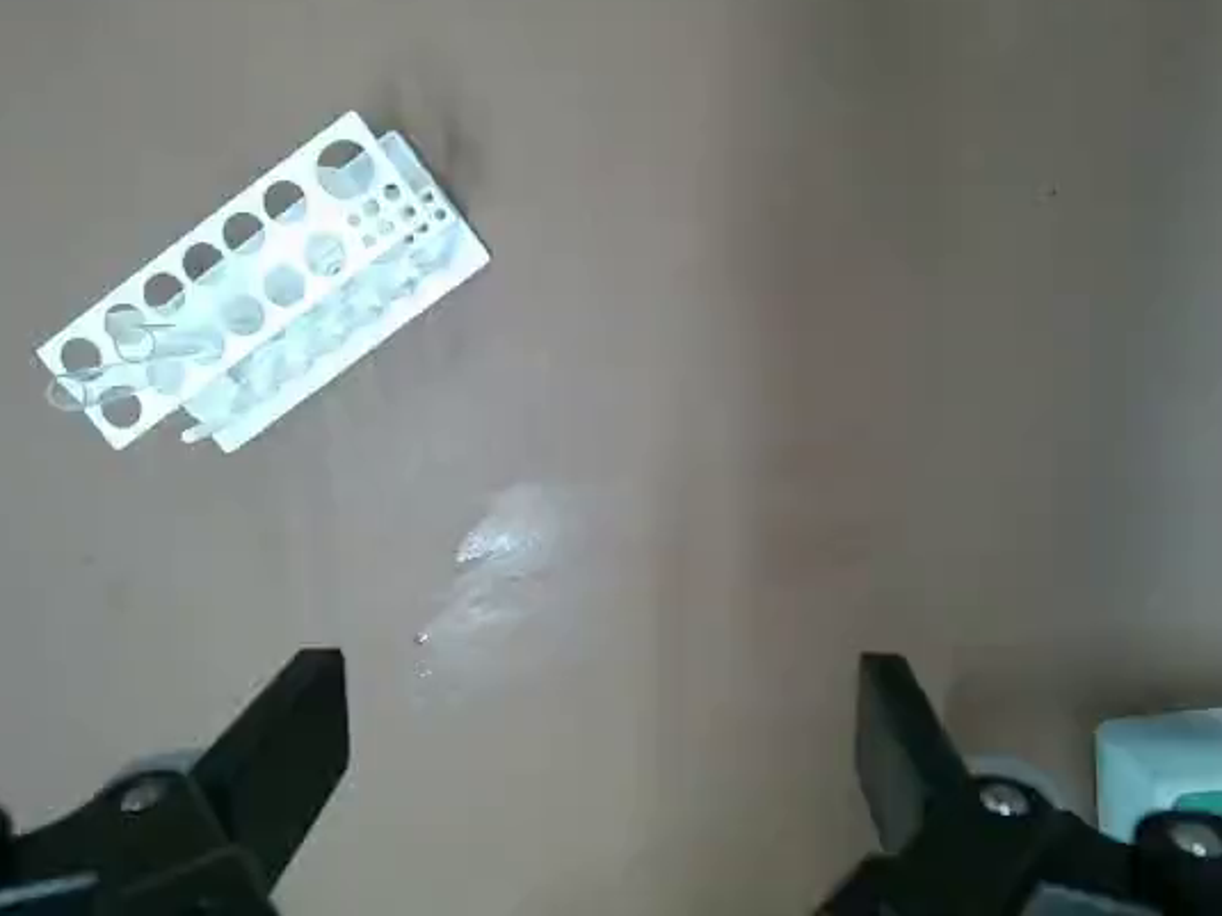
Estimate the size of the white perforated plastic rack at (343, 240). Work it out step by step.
Physical size ≈ 23.7 cm
Edge pixels: (97, 427), (430, 178)
Size in pixels = √((430 - 97)² + (427 - 178)²) = 416 px
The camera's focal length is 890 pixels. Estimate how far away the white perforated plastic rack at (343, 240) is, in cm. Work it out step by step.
Distance = focal length × physical size / size in pixels = 890 × 23.7 / 416 = 50.7 cm
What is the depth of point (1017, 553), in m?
0.61
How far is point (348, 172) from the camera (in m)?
0.47
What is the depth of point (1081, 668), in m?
0.62
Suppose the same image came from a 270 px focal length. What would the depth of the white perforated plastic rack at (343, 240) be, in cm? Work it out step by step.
Distance = focal length × physical size / size in pixels = 270 × 23.7 / 416 = 15.4 cm
